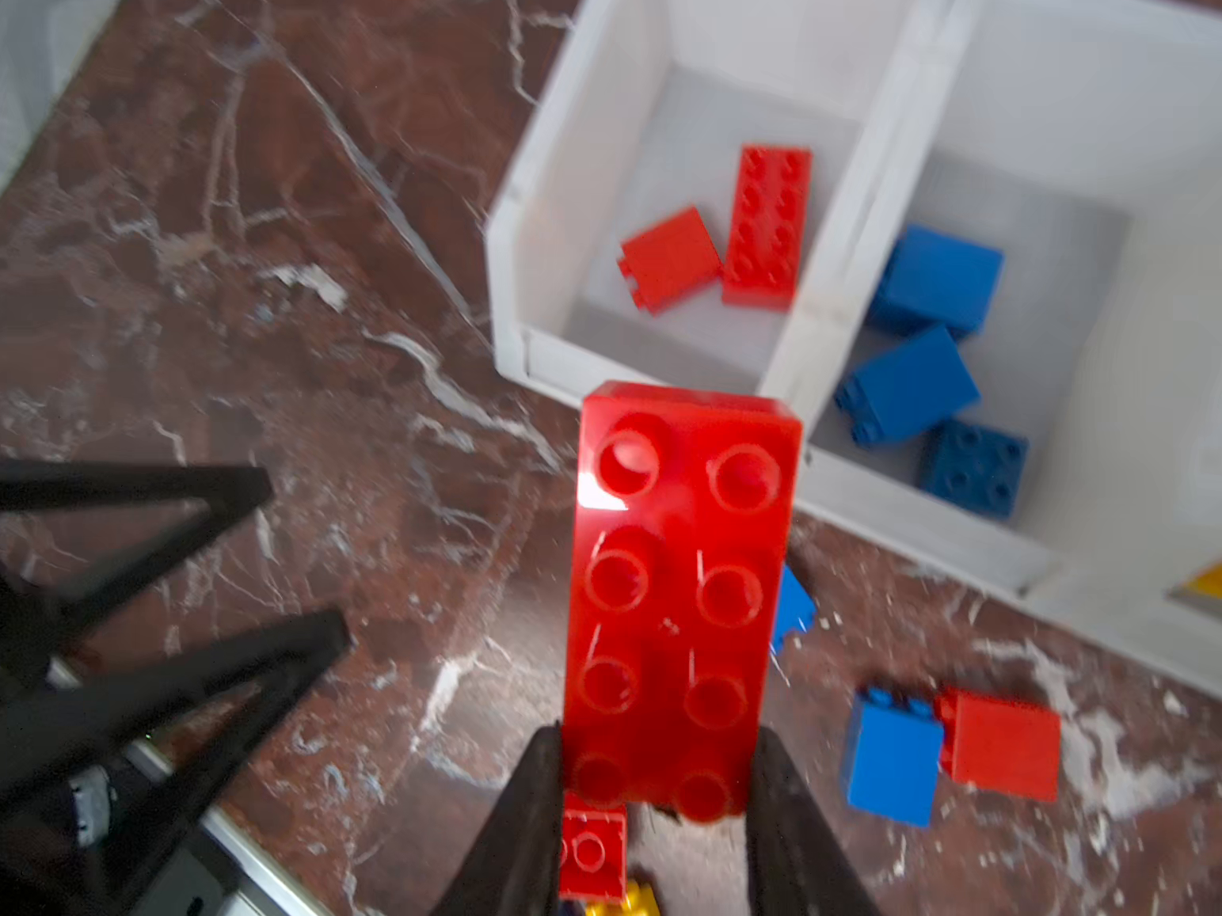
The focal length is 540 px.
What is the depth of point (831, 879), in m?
0.060
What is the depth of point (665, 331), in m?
0.259
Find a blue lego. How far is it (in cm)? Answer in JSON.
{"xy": [911, 386], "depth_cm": 20.9}
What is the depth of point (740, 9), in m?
0.223
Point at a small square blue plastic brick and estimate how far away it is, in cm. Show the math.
Pixel: (896, 735)
Edges: (846, 748), (938, 766)
Size in the image = sqrt((938 - 846)^2 + (766 - 748)^2) = 94 px
True size: about 3.6 cm
Depth = focal length * true size / size in the image = 540 * 3.6 / 94 = 20.7 cm
